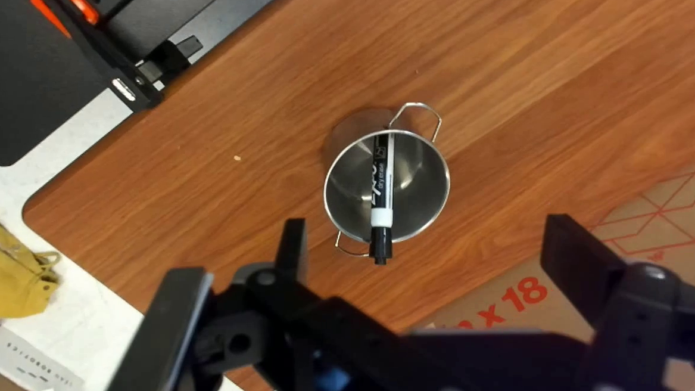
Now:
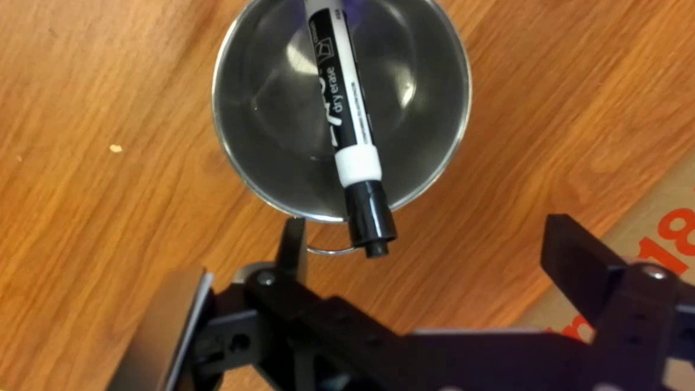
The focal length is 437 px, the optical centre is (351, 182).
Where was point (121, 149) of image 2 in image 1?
[240, 159]
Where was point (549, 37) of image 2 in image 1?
[492, 169]
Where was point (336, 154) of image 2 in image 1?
[372, 209]
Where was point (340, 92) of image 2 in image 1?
[383, 178]
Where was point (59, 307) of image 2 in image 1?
[159, 237]
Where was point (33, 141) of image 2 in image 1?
[191, 141]
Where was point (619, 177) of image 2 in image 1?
[507, 251]
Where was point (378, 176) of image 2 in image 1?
[390, 225]
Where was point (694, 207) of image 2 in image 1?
[537, 279]
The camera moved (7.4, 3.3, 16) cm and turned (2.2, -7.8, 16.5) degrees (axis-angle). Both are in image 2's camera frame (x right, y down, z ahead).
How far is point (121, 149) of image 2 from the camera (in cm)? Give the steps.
Match in image 1: (240, 159)
Lens distortion: small
With the camera's turn undone = (240, 159) rotated by (-2.2, 7.8, -16.5) degrees = (301, 199)
Parallax in x = 301 - 121 = 180 px
Pixels from centre = 301 - 351 = -50 px
Depth = (focal length * move right - pixels from centre * move ahead) / parallax = (437 * 7.4 - (-50) * 16) / 180 = (3233.8 - (-800)) / 180 = 4033.8 / 180 = 22.4 cm
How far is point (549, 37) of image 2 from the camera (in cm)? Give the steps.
Match in image 1: (492, 169)
Lens distortion: small
With the camera's turn undone = (492, 169) rotated by (-2.2, 7.8, -16.5) degrees = (552, 135)
Parallax in y = 135 - 37 = 98 px
Pixels from centre = 135 - 182 = -47 px
Depth = (focal length * move down - pixels from centre * move ahead) / parallax = (437 * 3.3 - (-47) * 16) / 98 = (1442.1 - (-752)) / 98 = 2194.1 / 98 = 22.4 cm
